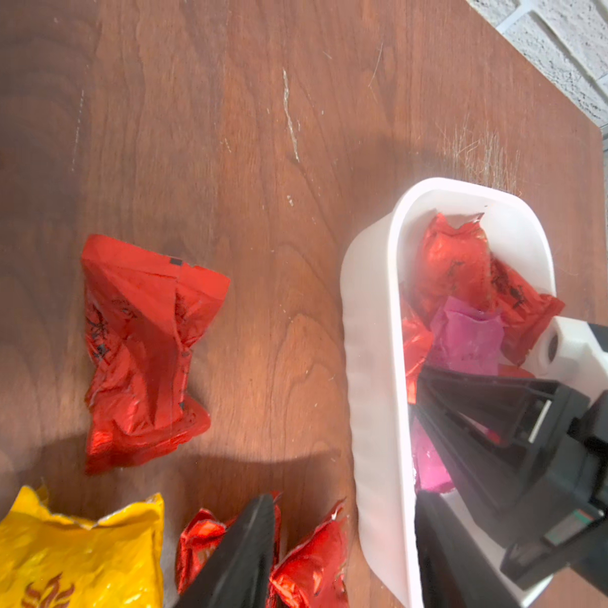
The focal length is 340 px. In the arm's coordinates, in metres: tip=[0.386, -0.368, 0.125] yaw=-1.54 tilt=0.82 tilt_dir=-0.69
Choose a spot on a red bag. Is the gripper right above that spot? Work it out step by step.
Red bag: pixel (153, 300)
Going straight down, the gripper lands at: (232, 433)
Error right in the picture ≈ -0.043 m
Error up in the picture ≈ 0.059 m
Picture right, in the arm's axes = (cos(yaw), sin(yaw)) = (cos(-1.54), sin(-1.54)) = (0.031, -1.000)
Picture up, in the arm's axes = (-sin(yaw), cos(yaw)) = (1.000, 0.031)
Move = error right × picture right + error up × picture up = -0.043 × (0.031, -1.000) + 0.059 × (1.000, 0.031) = (0.058, 0.045) m
Goal = tip + move = (0.386, -0.368) + (0.058, 0.045) = (0.444, -0.323) m
Length of the move = √(0.058² + 0.045²) = 0.073 m
Lined up (within 0.02 m)? 0.073 ≥ 0.02, so no
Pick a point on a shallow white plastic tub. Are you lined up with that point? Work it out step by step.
Shallow white plastic tub: pixel (386, 431)
Going straight down, the gripper lands at: (232, 433)
Error right in the picture ≈ 0.065 m
Error up in the picture ≈ 0.002 m
Picture right, in the arm's axes = (cos(yaw), sin(yaw)) = (cos(-1.54), sin(-1.54)) = (0.031, -1.000)
Picture up, in the arm's axes = (-sin(yaw), cos(yaw)) = (1.000, 0.031)
Move = error right × picture right + error up × picture up = 0.065 × (0.031, -1.000) + 0.002 × (1.000, 0.031) = (0.004, -0.065) m
Goal = tip + move = (0.386, -0.368) + (0.004, -0.065) = (0.390, -0.433) m
Length of the move = √(0.004² + (-0.065)²) = 0.065 m
Lined up (within 0.02 m)? 0.065 ≥ 0.02, so no
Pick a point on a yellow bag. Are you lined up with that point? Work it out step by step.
Yellow bag: pixel (55, 560)
Going straight down, the gripper lands at: (232, 433)
Error right in the picture ≈ -0.068 m
Error up in the picture ≈ -0.027 m
Picture right, in the arm's axes = (cos(yaw), sin(yaw)) = (cos(-1.54), sin(-1.54)) = (0.031, -1.000)
Picture up, in the arm's axes = (-sin(yaw), cos(yaw)) = (1.000, 0.031)
Move = error right × picture right + error up × picture up = -0.068 × (0.031, -1.000) + (-0.027) × (1.000, 0.031) = (-0.029, 0.067) m
Goal = tip + move = (0.386, -0.368) + (-0.029, 0.067) = (0.357, -0.301) m
Length of the move = √((-0.029)² + 0.067²) = 0.073 m
Lined up (within 0.02 m)? 0.073 ≥ 0.02, so no
